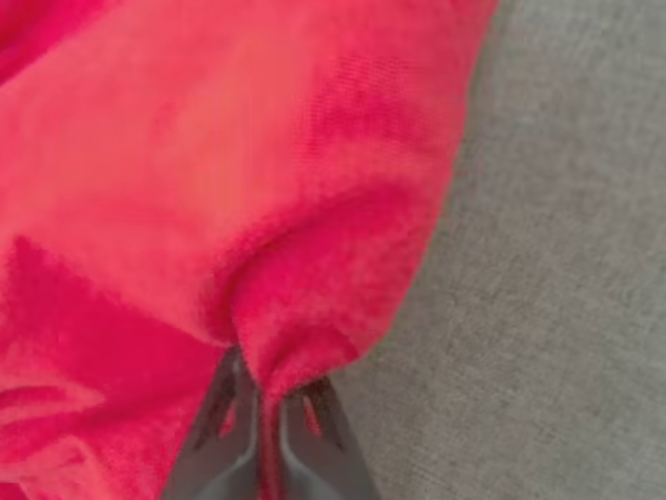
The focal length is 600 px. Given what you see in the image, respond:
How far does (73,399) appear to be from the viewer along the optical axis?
0.123 metres

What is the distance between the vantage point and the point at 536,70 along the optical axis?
4.88 inches

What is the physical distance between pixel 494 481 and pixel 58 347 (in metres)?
0.095

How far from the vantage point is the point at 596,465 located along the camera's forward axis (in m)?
0.117

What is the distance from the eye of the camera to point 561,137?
0.122m

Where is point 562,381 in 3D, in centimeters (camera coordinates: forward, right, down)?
(11.9, 4.5, 2.6)

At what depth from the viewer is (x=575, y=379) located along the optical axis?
118 mm

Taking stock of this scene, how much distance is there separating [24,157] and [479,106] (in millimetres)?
94

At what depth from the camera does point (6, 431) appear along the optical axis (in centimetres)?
13.0

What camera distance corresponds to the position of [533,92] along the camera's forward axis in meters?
0.124

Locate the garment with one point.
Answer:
(146, 191)

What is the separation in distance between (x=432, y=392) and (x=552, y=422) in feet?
0.079

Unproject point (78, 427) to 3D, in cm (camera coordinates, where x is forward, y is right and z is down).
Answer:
(12.6, -5.6, 3.9)

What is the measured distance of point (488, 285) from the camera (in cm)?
12.4
